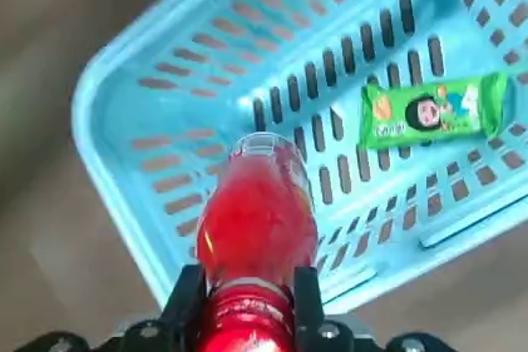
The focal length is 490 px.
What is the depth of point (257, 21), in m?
0.392
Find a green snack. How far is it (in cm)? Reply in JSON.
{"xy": [465, 107], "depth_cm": 40.1}
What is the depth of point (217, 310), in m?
0.130
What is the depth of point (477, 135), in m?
0.411
